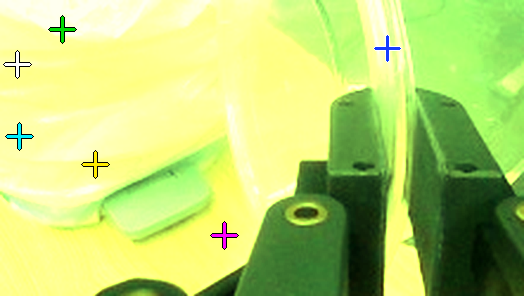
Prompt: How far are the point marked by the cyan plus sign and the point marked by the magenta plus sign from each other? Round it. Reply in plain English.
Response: Roughly 16 cm in a straight line.

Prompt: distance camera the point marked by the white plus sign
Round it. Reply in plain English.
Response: Maybe 25 cm.

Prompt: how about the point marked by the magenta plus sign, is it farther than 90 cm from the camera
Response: nope

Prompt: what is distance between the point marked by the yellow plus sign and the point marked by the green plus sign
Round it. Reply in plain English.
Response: The distance is about 12 cm.

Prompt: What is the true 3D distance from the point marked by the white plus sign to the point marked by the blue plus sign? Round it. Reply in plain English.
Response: Looks like 20 cm.

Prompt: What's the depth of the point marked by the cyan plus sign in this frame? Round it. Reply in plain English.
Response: Looks like 29 cm.

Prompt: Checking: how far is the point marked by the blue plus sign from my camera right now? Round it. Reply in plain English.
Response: About 9 cm.

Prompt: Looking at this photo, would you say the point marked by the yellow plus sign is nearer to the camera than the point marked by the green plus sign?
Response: nope

